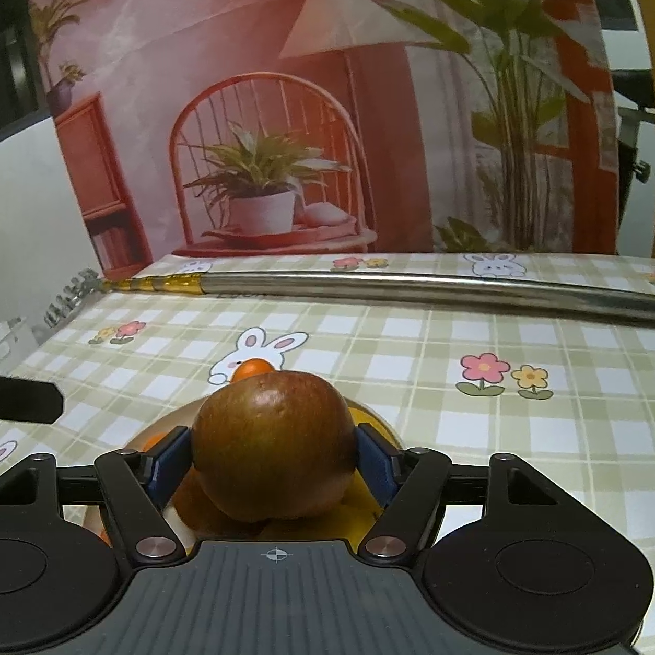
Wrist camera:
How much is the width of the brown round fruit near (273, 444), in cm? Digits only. 5
